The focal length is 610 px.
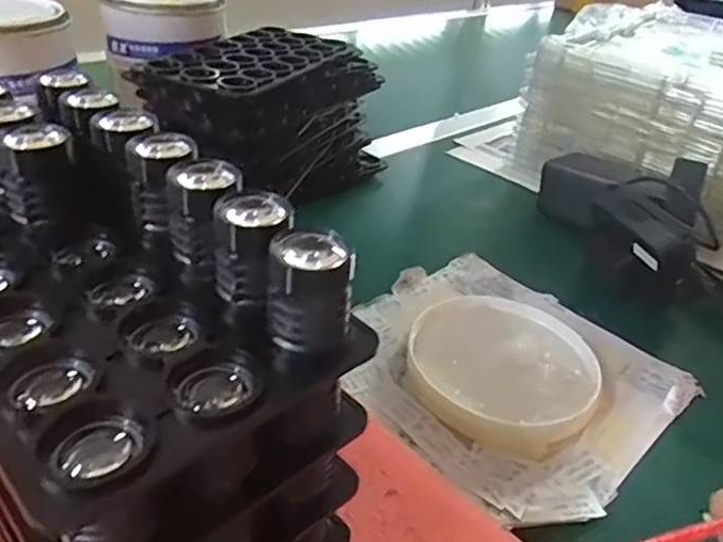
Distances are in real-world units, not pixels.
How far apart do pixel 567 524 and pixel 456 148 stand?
49.5 cm

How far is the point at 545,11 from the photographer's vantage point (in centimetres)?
226.9

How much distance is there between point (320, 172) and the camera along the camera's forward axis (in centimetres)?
61.6

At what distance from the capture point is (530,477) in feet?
1.076

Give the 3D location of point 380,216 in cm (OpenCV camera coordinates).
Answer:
(2.0, -5.8, 64.0)

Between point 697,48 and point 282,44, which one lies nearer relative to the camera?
point 282,44

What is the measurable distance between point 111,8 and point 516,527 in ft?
1.641

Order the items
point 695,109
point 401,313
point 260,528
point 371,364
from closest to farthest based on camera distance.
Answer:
point 260,528, point 371,364, point 401,313, point 695,109

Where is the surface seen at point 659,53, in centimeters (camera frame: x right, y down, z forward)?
(38.1, -27.8, 76.8)

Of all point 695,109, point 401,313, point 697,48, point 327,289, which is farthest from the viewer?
point 697,48

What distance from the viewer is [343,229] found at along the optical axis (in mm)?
660

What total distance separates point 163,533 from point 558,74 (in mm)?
551

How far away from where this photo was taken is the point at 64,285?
0.201 metres

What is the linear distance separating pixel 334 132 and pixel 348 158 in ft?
0.098

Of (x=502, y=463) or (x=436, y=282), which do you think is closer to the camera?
(x=502, y=463)

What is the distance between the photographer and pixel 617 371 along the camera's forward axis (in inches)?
16.08

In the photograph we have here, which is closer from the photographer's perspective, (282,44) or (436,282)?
(436,282)

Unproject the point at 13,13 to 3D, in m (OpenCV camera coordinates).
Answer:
(-0.253, -0.188, 0.450)

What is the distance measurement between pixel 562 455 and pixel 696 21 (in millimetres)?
645

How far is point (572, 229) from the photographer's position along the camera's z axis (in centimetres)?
56.4

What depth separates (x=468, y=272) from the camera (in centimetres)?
49.0

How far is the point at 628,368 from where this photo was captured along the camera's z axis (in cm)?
41.2

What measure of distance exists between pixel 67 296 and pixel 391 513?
0.592 feet
